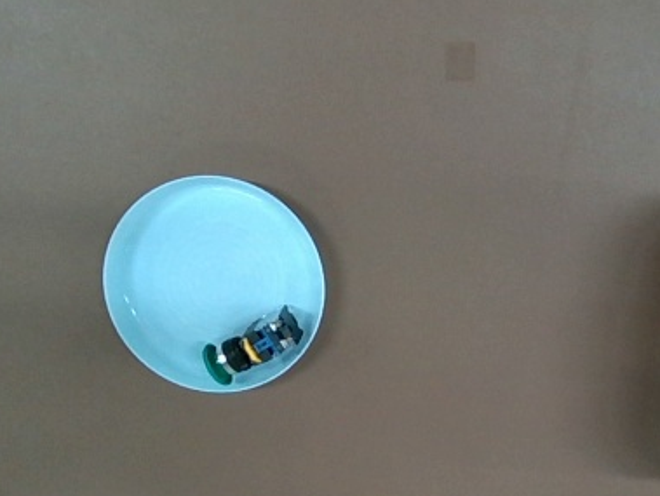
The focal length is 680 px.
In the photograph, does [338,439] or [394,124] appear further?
[338,439]

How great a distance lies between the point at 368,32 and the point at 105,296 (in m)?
0.306

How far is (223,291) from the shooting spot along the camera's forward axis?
589 mm

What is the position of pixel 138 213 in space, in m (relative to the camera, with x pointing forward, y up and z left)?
(0.576, 0.028, 0.155)

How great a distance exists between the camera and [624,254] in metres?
0.542

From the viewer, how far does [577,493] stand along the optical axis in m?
0.579

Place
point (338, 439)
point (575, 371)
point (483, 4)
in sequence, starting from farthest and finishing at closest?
1. point (338, 439)
2. point (575, 371)
3. point (483, 4)

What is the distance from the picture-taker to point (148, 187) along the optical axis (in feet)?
1.924

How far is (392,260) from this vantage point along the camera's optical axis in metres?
0.568

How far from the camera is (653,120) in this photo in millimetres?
523

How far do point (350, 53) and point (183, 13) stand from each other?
13.6cm

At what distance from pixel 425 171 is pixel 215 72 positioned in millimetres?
188

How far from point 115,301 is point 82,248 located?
5.6cm

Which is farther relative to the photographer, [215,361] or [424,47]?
[215,361]

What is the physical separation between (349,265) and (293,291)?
0.053 metres

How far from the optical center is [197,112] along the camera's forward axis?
0.571m

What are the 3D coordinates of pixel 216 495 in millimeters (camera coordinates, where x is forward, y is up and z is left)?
(623, -227, 103)

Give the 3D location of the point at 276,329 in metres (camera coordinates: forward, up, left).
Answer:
(0.561, -0.068, 0.043)

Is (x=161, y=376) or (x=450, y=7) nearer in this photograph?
(x=450, y=7)

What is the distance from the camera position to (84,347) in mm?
616

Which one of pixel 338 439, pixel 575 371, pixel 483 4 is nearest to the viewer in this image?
pixel 483 4

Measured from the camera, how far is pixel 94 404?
0.623 meters

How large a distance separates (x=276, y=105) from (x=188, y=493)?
35.7 centimetres
